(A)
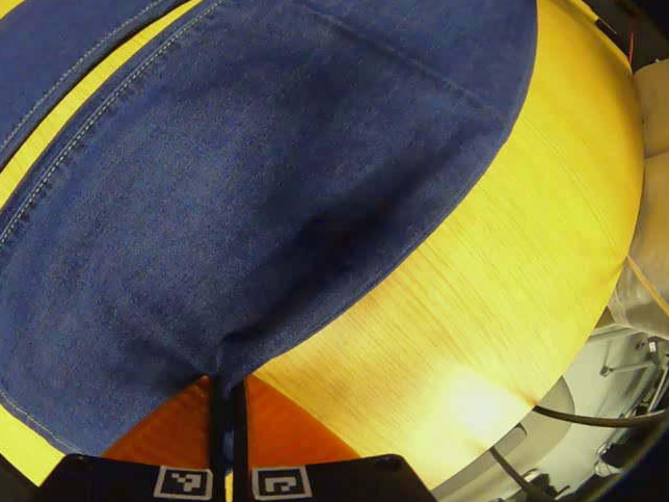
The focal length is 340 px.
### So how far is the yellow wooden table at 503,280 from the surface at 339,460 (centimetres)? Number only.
10.1

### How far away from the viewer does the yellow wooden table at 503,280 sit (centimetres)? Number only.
12.9

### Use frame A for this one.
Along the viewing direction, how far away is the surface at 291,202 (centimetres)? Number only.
11.5

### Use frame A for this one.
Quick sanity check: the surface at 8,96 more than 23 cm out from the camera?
No.

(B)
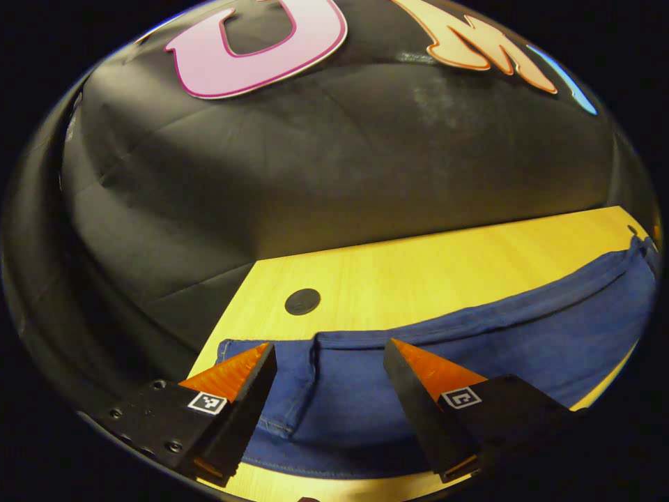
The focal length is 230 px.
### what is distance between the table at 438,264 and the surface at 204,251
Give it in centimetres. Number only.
43.2

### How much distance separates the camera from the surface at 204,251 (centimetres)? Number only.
39.9

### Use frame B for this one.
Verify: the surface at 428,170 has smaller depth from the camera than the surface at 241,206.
Yes.

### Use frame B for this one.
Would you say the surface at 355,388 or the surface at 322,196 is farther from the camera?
surface at 322,196

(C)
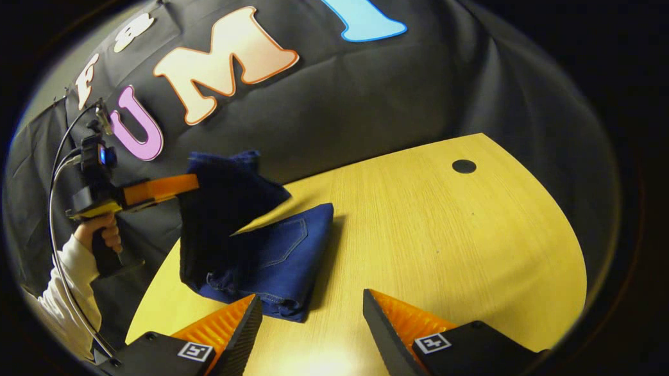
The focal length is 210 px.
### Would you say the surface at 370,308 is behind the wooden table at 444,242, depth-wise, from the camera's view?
No.

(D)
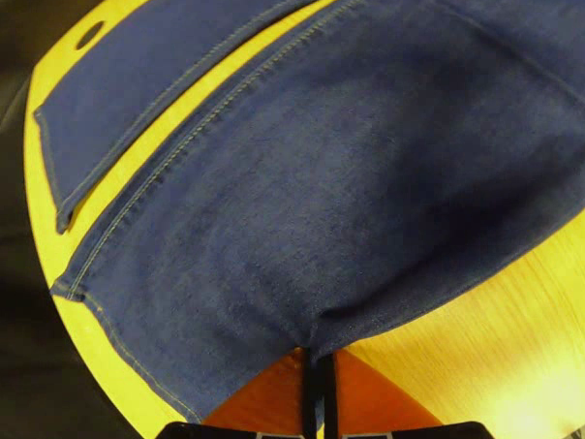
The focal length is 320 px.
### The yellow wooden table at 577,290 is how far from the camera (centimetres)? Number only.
8.2

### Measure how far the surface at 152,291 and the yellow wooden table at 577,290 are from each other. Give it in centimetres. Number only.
19.6

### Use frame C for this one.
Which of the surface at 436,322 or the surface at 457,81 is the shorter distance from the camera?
surface at 436,322

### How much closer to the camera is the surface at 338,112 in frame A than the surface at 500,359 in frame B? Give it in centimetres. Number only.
3.0

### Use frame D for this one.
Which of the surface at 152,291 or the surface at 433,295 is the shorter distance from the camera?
surface at 433,295

